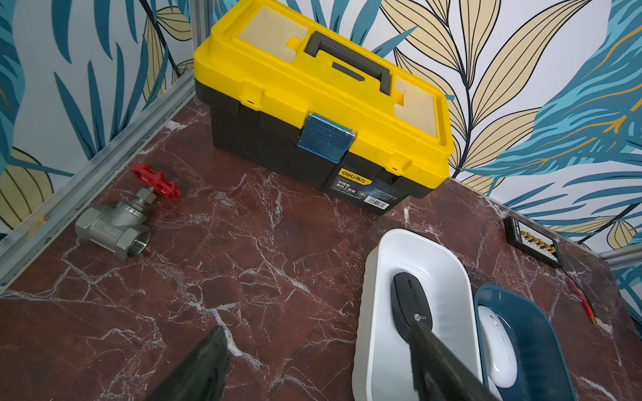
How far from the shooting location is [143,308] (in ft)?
0.902

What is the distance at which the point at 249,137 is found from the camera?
36.1 centimetres

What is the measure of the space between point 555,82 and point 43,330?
0.796 meters

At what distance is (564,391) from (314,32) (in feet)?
2.034

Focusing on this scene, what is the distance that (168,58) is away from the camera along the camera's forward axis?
45.7 cm

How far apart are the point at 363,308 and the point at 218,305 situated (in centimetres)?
19.8

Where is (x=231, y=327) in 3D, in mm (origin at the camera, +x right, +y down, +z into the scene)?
(-112, 149, 297)

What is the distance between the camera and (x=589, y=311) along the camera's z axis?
54.6 centimetres

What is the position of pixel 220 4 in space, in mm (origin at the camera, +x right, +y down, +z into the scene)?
(-198, -362, 464)

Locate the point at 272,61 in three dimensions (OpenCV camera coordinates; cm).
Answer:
(-5.6, -15.1, 27.6)

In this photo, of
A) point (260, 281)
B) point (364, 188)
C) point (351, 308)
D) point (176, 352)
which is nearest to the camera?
point (176, 352)

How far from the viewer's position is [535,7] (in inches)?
14.44

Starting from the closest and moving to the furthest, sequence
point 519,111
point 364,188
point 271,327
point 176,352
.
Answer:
point 176,352
point 271,327
point 364,188
point 519,111

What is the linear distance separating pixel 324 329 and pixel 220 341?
0.279m

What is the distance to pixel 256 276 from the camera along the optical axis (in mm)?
334

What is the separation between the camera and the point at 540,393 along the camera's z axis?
0.382 meters

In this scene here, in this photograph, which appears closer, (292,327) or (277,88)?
(277,88)

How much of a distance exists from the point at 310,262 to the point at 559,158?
59.4 centimetres

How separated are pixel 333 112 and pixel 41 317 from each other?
1.236 ft

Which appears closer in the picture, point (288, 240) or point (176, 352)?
point (176, 352)

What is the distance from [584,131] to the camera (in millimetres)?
478

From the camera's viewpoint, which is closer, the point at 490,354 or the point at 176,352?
the point at 176,352

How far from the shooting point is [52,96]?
0.285 metres
